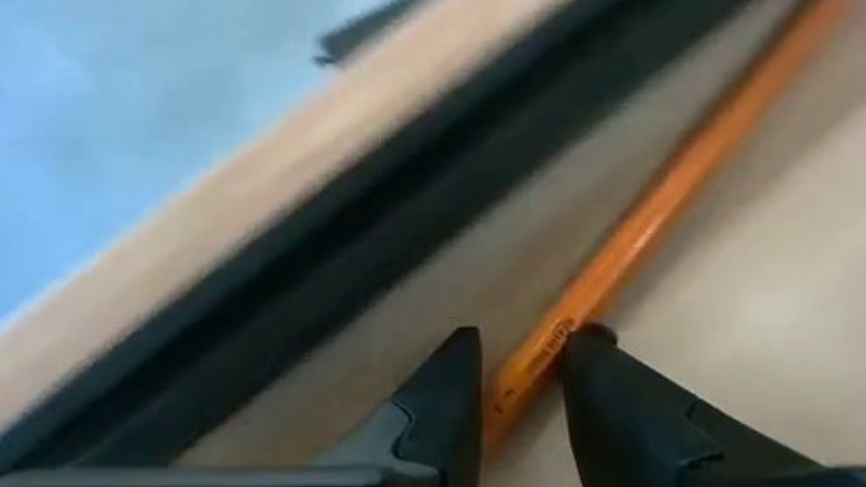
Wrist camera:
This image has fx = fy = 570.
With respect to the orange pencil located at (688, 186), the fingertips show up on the left side of the frame.
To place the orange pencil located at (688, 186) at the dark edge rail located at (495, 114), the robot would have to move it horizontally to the left in the image.
